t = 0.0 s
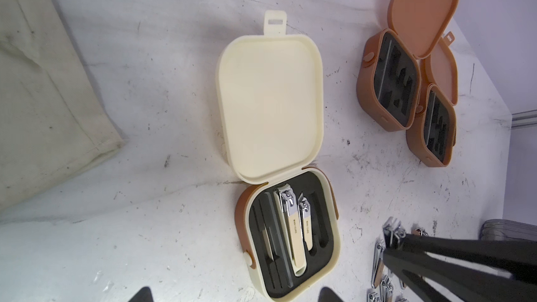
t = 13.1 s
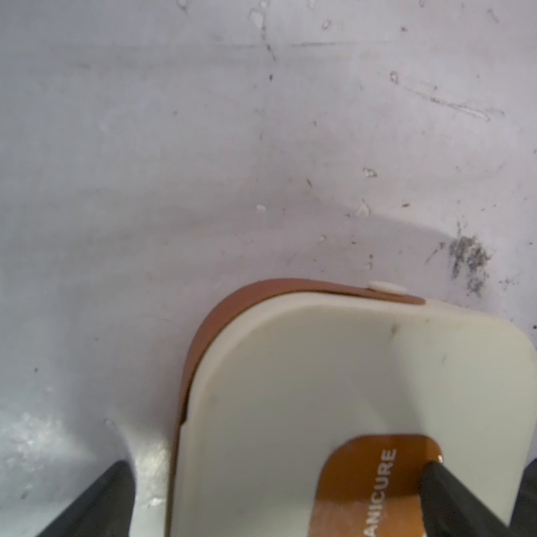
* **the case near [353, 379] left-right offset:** Right: 2 cm.
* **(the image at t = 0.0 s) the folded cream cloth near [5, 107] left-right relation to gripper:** Left.
